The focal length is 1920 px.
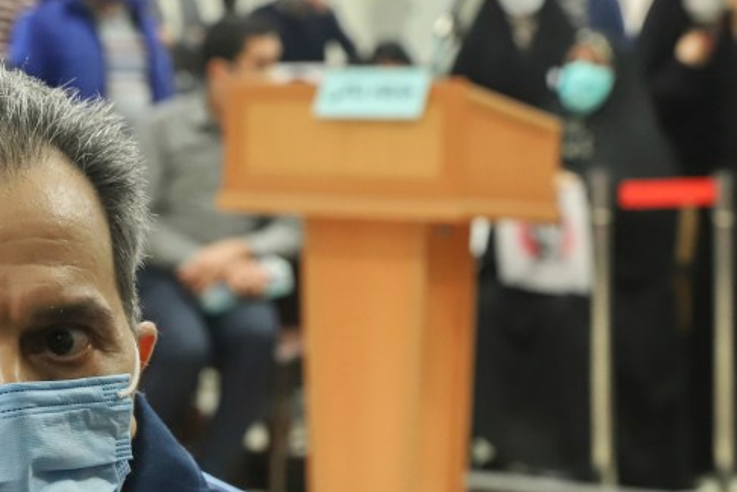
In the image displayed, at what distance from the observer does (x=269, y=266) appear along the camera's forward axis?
208 inches

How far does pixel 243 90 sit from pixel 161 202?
4.92 feet

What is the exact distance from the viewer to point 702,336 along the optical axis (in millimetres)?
6244

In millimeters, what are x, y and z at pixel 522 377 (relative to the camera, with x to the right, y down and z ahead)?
(494, 421, 6205)

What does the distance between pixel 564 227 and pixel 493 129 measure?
2087mm

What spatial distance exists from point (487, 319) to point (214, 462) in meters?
1.32

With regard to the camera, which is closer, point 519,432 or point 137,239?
point 137,239

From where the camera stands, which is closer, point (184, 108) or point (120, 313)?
point (120, 313)

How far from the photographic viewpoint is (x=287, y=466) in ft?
19.8

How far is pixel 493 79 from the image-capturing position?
603cm

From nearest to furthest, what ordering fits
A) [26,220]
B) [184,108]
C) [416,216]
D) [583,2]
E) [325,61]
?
[26,220]
[416,216]
[184,108]
[583,2]
[325,61]

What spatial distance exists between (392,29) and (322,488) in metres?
9.22

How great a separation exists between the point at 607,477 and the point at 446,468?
230cm

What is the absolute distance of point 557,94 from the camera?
6.02 m

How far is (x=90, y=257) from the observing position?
1.25 metres

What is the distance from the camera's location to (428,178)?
371 centimetres

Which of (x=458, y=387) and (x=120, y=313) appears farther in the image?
(x=458, y=387)

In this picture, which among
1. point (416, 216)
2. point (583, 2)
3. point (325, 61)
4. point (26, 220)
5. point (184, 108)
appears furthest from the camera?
point (325, 61)

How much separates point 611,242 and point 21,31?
2.02 m

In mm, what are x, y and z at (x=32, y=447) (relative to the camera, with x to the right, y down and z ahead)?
(-210, 126, 1192)

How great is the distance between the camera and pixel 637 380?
605 centimetres

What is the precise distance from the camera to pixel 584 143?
19.9 ft

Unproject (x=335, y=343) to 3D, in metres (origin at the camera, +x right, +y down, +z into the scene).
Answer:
(-0.07, 0.20, 3.88)
